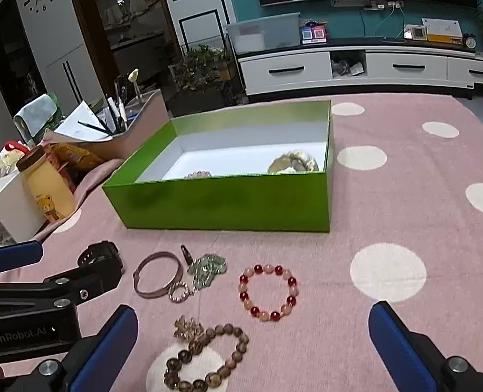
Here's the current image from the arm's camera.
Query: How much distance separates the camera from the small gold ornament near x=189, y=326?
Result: 227 millimeters
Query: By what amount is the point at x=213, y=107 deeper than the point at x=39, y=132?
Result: 1260 millimeters
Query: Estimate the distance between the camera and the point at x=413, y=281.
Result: 211 millimeters
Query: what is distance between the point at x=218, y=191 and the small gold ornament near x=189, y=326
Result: 134 millimeters
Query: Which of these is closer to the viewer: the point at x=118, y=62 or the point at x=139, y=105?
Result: the point at x=139, y=105
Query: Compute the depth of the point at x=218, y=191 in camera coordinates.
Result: 289 millimeters
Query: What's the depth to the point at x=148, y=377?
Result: 197 millimeters
